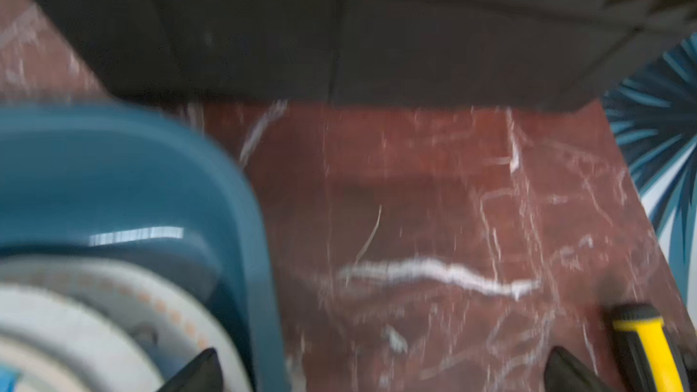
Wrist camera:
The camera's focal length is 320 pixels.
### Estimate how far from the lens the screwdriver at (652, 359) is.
approx. 0.186 m

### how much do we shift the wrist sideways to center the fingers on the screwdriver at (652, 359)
right: 0.155 m

